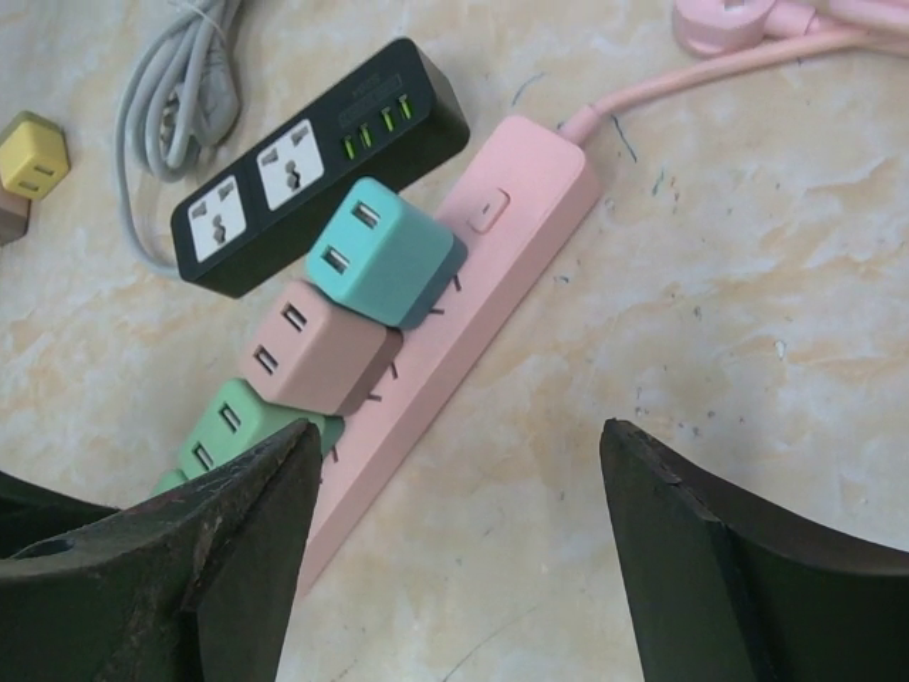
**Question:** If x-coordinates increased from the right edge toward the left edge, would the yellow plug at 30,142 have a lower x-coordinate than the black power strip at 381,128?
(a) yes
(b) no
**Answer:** (b)

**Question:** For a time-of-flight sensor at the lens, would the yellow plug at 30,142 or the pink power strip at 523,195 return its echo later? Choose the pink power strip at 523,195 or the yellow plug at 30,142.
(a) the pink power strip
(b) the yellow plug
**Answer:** (b)

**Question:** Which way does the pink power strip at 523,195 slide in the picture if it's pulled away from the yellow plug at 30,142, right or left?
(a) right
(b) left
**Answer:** (a)

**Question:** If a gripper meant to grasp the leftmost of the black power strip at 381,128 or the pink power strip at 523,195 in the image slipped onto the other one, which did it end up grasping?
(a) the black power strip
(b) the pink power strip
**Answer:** (b)

